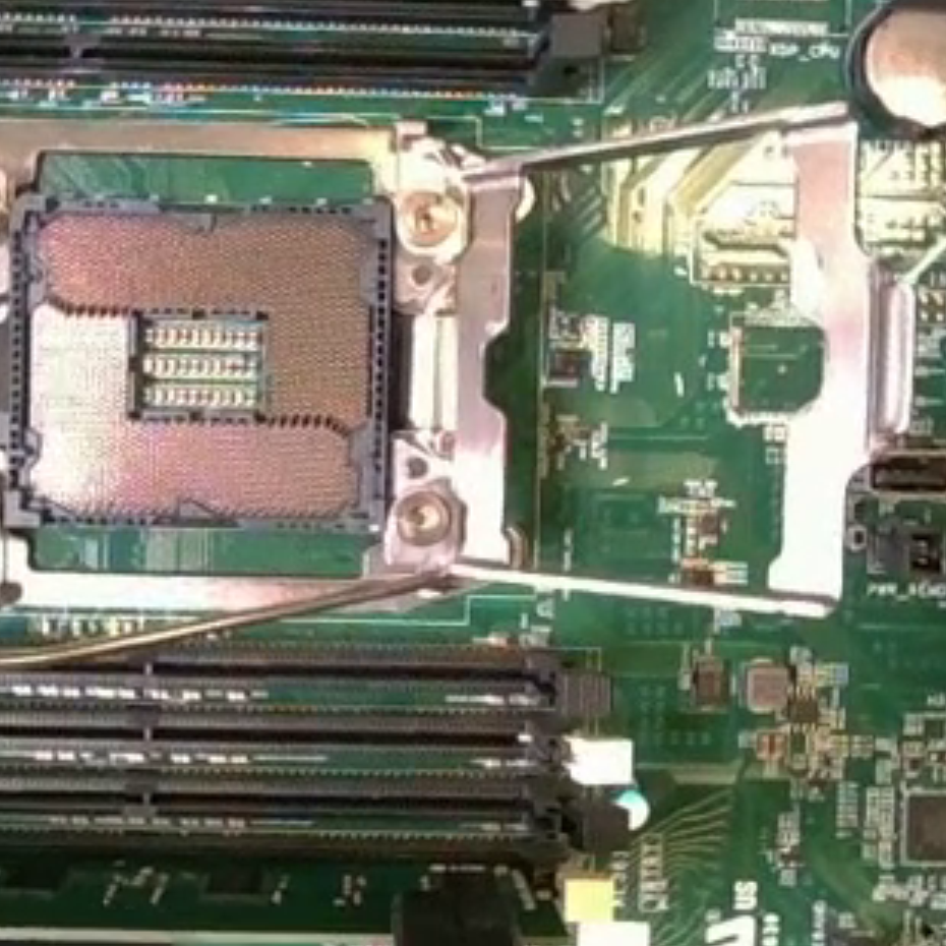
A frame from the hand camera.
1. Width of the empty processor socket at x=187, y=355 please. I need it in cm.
Approximately 6 centimeters.
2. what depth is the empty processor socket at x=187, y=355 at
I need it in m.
The empty processor socket at x=187, y=355 sits about 0.19 meters away.
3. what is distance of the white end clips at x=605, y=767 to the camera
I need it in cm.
Looks like 17 centimeters.
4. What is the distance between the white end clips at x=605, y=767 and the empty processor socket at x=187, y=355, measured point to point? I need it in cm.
9 centimeters or so.
